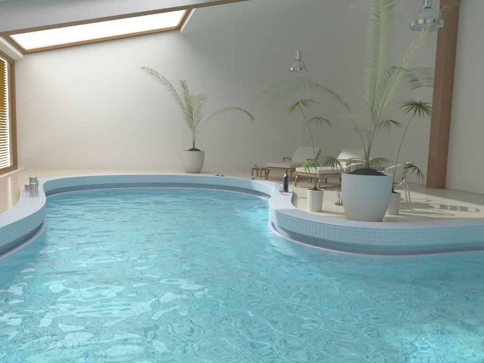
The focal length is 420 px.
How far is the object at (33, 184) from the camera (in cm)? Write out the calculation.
Endpoints: (33, 176), (33, 193)
True size ≈ 27.8 cm
Size in pixels = 193 - 176 = 17 px
Depth = focal length × true size / size in pixels = 420 × 27.8 / 17 = 686.8 cm
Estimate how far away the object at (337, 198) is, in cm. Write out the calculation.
Endpoints: (337, 190), (337, 205)
True size ≈ 25.2 cm
Size in pixels = 205 - 190 = 15 px
Depth = focal length × true size / size in pixels = 420 × 25.2 / 15 = 705.6 cm
